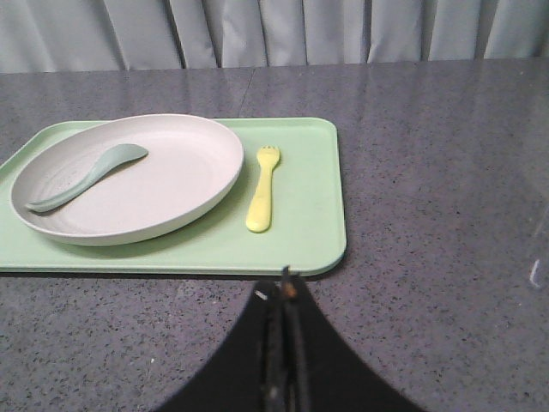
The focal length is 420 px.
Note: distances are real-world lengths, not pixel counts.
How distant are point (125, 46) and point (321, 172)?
49.0 cm

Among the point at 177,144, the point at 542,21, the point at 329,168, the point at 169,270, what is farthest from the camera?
the point at 542,21

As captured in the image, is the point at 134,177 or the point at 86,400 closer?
the point at 86,400

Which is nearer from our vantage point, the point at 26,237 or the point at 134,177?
the point at 26,237

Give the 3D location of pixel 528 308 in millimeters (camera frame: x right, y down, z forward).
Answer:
(178, 78, 295)

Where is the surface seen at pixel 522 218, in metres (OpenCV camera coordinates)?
(0.219, 0.019, 0.372)

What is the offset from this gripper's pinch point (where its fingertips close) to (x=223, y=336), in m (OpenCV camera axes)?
(-0.036, 0.065, 0.175)

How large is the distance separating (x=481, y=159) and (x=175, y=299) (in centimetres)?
34.5

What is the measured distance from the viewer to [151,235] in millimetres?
355

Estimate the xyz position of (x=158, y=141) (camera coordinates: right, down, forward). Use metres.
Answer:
(-0.136, -0.066, 0.509)

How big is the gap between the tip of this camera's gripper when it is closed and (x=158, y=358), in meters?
0.198

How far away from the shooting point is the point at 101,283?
342 mm

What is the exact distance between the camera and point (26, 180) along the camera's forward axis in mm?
425

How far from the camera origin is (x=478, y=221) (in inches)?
14.66

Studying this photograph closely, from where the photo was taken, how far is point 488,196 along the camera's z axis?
0.400 meters

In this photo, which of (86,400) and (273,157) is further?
(273,157)

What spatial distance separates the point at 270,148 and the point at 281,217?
11.7 centimetres

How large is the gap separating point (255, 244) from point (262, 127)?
0.724 ft

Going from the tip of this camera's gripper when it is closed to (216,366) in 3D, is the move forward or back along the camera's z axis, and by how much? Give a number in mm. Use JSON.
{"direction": "back", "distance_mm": 43}

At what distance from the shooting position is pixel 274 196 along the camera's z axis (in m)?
0.418

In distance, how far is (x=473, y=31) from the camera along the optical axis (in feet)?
2.255

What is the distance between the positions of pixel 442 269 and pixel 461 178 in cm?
13.7

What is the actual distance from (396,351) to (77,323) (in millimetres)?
225

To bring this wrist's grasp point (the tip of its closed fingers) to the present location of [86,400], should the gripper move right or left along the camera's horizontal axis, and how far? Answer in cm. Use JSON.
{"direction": "left", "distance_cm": 11.7}

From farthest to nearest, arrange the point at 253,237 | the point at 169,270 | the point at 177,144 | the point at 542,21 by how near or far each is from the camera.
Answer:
the point at 542,21, the point at 177,144, the point at 253,237, the point at 169,270

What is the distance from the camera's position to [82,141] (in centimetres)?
49.1

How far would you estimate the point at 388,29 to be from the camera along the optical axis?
698mm
